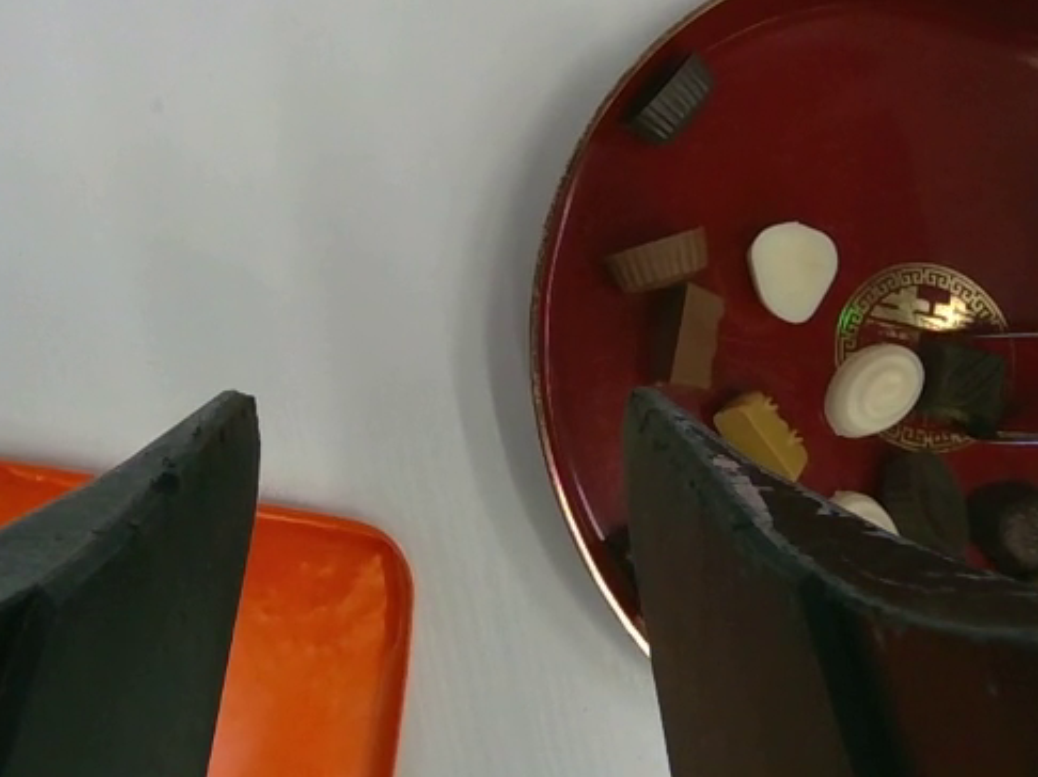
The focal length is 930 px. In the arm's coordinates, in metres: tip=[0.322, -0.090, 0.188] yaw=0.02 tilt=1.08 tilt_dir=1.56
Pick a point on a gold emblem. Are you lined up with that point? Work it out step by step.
Gold emblem: pixel (917, 297)
Where the gripper would land if it went straight down: (417, 441)
Error right in the picture: about 0.185 m
Error up in the picture: about 0.050 m
Picture right, in the arm's axes = (cos(yaw), sin(yaw)) = (cos(0.02), sin(0.02)) = (1.000, 0.020)
Picture up, in the arm's axes = (-sin(yaw), cos(yaw)) = (-0.020, 1.000)
Move = error right * picture right + error up * picture up = 0.185 * (1.000, 0.020) + 0.050 * (-0.020, 1.000) = (0.184, 0.054) m
Target = tip + move = (0.322, -0.090) + (0.184, 0.054) = (0.506, -0.036) m
Distance to move = sqrt(0.184^2 + 0.054^2) = 0.192 m
Lined up (within 0.02 m)? 0.192 >= 0.02, so no
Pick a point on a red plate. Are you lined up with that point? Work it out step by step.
Red plate: pixel (953, 114)
Where the gripper would land if it went straight down: (417, 441)
Error right in the picture: about 0.208 m
Error up in the picture: about 0.123 m
Picture right, in the arm's axes = (cos(yaw), sin(yaw)) = (cos(0.02), sin(0.02)) = (1.000, 0.020)
Picture up, in the arm's axes = (-sin(yaw), cos(yaw)) = (-0.020, 1.000)
Move = error right * picture right + error up * picture up = 0.208 * (1.000, 0.020) + 0.123 * (-0.020, 1.000) = (0.206, 0.127) m
Target = tip + move = (0.322, -0.090) + (0.206, 0.127) = (0.528, 0.037) m
Distance to move = sqrt(0.206^2 + 0.127^2) = 0.242 m
Lined up (within 0.02 m)? 0.242 >= 0.02, so no
